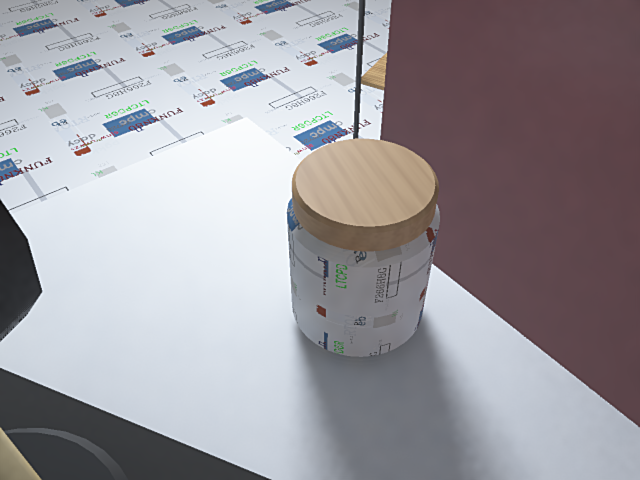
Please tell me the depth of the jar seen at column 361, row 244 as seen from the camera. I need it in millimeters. 252
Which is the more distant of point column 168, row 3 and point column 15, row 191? point column 168, row 3
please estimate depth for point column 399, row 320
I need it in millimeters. 292
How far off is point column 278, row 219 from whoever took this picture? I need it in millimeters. 389
